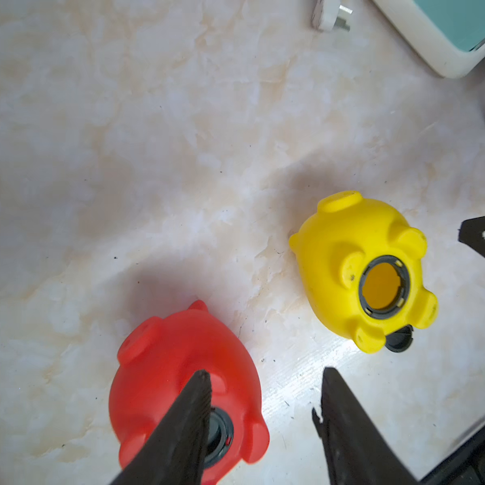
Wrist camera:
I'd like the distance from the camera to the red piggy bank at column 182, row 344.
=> 19.1 cm.
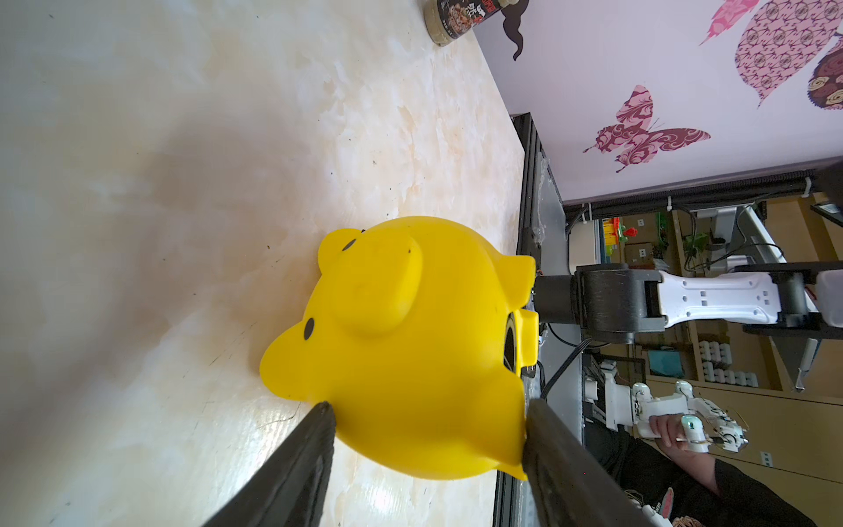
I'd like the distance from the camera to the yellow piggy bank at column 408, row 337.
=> 9.8 cm.
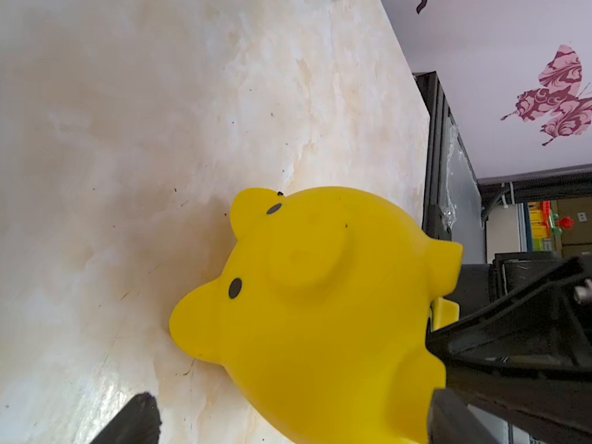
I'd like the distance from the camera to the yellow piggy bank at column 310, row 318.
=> 14.0 cm.
